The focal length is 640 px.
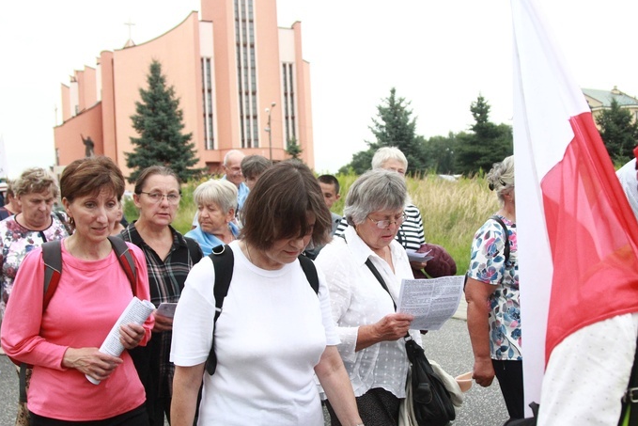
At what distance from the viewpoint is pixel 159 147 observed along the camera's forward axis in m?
45.1

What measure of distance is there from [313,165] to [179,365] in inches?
2309

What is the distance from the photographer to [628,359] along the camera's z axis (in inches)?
52.4

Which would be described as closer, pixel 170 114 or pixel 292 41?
pixel 170 114

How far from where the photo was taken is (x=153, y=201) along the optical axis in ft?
12.7

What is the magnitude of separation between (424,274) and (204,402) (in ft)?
6.90

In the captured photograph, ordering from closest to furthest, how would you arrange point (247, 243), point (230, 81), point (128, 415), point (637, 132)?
point (247, 243) < point (128, 415) < point (637, 132) < point (230, 81)

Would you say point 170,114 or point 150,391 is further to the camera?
point 170,114

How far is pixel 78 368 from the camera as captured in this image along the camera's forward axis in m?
2.73

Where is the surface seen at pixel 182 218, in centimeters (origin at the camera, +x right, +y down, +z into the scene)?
(-402, 17, 1897)

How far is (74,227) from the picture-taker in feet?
9.95

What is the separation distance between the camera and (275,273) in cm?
238

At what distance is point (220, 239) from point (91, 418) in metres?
2.04

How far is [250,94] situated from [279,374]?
184ft

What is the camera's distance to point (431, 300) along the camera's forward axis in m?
2.92

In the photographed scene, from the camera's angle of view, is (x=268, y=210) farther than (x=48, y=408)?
No

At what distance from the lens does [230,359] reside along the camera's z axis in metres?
2.24

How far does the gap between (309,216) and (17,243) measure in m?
2.96

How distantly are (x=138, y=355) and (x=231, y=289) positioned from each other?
1.33m

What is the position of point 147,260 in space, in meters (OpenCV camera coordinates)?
(-0.97, 0.27, 3.65)

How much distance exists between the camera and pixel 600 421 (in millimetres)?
1335

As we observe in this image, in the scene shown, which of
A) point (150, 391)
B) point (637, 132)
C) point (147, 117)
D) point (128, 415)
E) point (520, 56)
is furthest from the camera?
point (147, 117)

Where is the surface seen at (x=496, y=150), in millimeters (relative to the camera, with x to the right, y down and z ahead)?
(11134, -3888, 40012)
